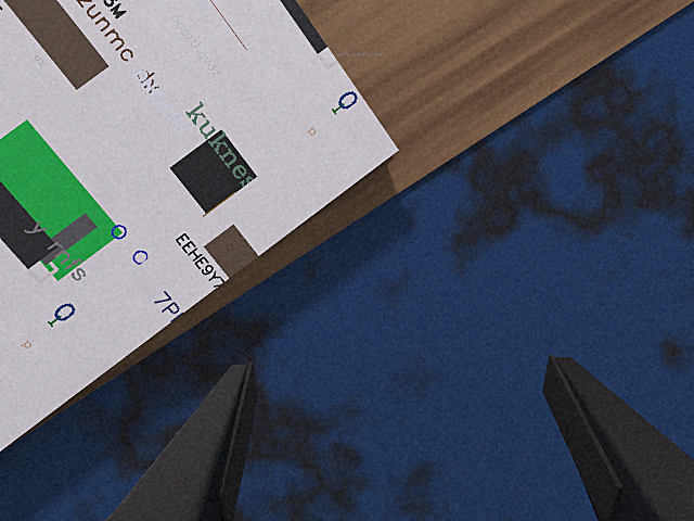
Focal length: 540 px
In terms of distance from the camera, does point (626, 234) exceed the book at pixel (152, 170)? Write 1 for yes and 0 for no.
1
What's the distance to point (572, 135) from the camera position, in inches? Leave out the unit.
6.7
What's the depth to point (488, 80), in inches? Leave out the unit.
6.4
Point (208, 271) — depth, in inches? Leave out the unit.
5.9
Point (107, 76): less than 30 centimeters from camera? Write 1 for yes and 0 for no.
1
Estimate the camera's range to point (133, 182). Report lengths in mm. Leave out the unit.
143
